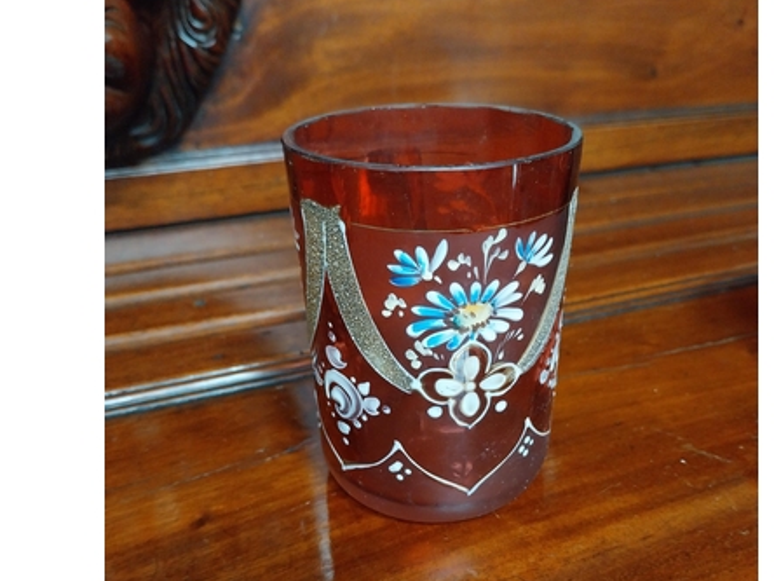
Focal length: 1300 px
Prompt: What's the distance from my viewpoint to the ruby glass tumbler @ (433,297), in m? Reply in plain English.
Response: The camera sees the ruby glass tumbler @ (433,297) at a depth of 0.289 m.

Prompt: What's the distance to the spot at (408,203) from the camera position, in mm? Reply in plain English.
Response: The range from the camera to the spot at (408,203) is 282 mm.

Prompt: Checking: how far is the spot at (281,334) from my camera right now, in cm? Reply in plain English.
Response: Seen from the camera, the spot at (281,334) lies at a depth of 40.4 cm.

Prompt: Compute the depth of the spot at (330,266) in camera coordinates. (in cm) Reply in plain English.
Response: The camera is separated from the spot at (330,266) by 29.8 cm.

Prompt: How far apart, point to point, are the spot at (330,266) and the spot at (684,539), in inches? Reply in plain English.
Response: From the spot at (330,266) to the spot at (684,539) it is 4.2 in.

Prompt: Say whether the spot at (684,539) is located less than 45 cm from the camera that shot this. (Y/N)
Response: Y

